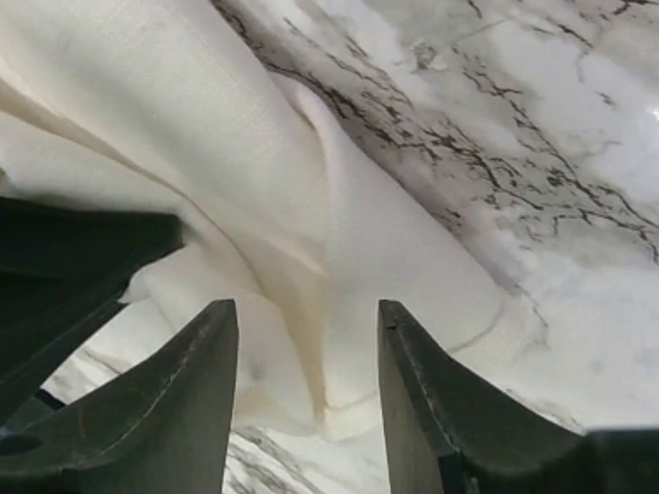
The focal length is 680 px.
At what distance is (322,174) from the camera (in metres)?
0.166

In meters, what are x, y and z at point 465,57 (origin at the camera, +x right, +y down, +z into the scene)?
(0.029, -0.041, 0.145)

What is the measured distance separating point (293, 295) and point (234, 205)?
0.103 feet

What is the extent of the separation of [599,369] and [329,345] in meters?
0.075

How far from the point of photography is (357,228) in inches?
6.43

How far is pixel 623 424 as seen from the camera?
196 millimetres

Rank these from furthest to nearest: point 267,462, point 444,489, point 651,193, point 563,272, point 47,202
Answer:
point 267,462
point 47,202
point 563,272
point 651,193
point 444,489

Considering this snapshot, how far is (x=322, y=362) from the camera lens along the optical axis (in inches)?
7.65

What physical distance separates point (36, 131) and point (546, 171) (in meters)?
0.135

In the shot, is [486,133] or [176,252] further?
[176,252]

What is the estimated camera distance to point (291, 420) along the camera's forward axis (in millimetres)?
206

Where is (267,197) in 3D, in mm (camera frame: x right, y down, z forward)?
(-16, -13, 175)

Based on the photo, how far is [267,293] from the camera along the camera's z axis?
7.95 inches

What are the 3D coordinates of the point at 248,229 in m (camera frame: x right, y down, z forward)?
(-0.023, -0.005, 0.191)

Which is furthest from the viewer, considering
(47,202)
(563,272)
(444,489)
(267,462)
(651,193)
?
(267,462)

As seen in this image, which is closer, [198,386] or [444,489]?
[444,489]

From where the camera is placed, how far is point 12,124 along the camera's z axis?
7.17 inches

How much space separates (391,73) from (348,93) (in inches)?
0.51

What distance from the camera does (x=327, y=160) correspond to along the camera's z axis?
161mm

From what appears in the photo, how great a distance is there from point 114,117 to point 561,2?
0.115 metres

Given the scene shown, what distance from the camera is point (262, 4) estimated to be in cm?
15.6

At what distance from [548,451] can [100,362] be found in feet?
0.863

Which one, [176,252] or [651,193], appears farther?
[176,252]
